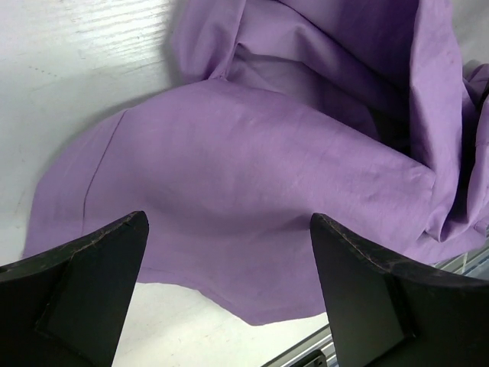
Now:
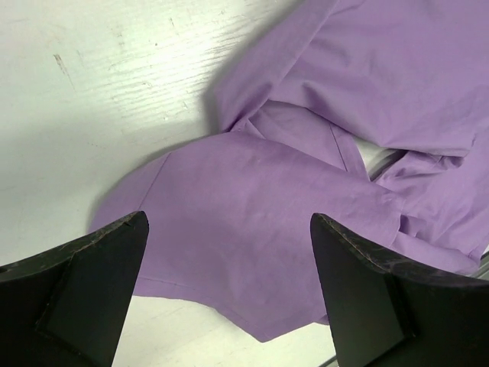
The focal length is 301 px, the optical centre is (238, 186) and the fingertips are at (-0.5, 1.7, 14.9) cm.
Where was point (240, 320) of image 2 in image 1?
[228, 305]
